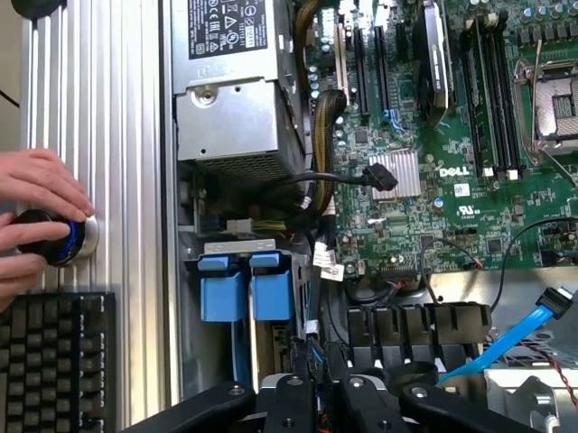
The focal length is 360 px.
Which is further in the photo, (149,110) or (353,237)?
(149,110)

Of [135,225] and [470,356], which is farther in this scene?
[135,225]

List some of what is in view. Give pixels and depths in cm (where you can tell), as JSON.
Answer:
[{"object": "blue cable", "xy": [506, 347]}, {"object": "knob", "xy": [63, 241], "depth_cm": 37.1}, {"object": "keyboard", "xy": [54, 361], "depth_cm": 35.8}, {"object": "disk", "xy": [271, 296], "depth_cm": 20.9}]

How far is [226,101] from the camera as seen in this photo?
216 millimetres

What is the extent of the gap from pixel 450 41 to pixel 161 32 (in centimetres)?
27.2

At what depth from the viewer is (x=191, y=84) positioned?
0.716 feet

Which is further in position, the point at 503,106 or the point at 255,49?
the point at 503,106

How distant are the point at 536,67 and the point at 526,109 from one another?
1.57 inches

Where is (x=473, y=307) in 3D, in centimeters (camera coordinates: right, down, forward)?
(13.1, 6.1, 24.9)

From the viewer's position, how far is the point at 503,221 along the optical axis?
0.32 m

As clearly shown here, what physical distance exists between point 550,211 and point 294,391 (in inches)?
12.75

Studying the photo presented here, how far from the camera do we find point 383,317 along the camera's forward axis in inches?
10.17

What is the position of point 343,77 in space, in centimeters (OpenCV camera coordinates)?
(5.4, -13.9, 34.3)

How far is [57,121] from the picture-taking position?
431mm

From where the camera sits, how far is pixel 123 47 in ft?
1.41

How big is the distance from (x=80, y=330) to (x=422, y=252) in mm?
348

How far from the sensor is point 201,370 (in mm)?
239

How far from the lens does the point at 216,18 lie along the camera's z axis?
0.725ft
